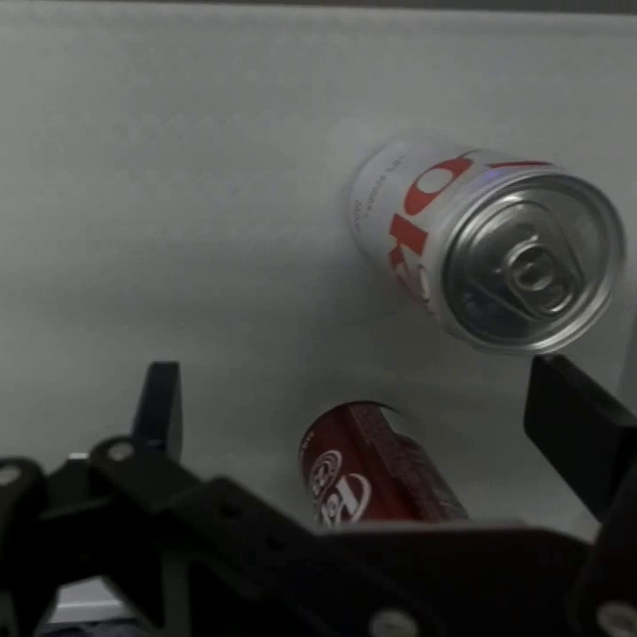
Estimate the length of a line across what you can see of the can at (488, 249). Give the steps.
True size ~ 10.0 cm
Endpoints: (350, 218), (617, 278)
Size in the image = sqrt((617 - 350)**2 + (278 - 218)**2) = 274 px
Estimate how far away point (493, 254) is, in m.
0.18
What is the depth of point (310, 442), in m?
0.30
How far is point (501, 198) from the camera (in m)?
0.18
